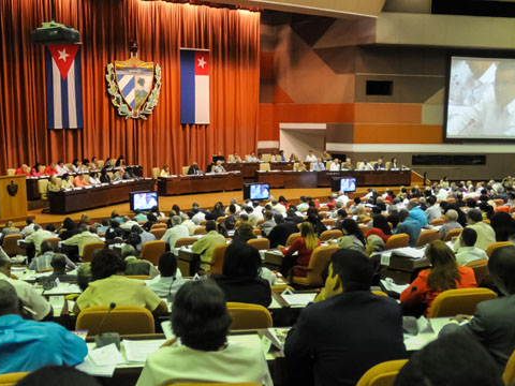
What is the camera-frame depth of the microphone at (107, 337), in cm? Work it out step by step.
Opposite edges: (112, 302), (107, 345)
Physical size parallel to the image plane ≈ 21.9 cm
Size in pixels = √((112 − 107)² + (345 − 302)²) = 43 px
Focal length ≈ 590 px
Distance = focal length × physical size / size in pixels = 590 × 21.9 / 43 = 300.5 cm
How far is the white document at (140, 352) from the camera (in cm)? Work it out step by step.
Opposite edges: (121, 342), (163, 342)
Physical size parallel to the image plane ≈ 21.4 cm
Size in pixels = 163 − 121 = 42 px
Distance = focal length × physical size / size in pixels = 590 × 21.4 / 42 = 300.6 cm
